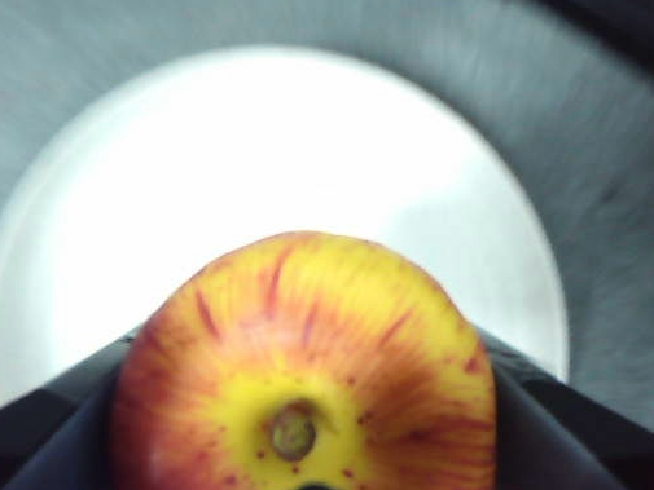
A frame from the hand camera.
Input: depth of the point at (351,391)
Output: Roughly 89 millimetres from the viewpoint.
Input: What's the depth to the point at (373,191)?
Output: 225 millimetres, roughly.
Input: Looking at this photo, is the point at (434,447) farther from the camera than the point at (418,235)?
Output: No.
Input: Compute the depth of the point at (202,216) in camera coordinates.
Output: It's roughly 228 millimetres from the lens.
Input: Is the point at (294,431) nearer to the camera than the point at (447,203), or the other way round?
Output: The point at (294,431), I think.
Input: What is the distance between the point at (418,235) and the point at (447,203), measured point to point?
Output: That's roughly 18 millimetres.
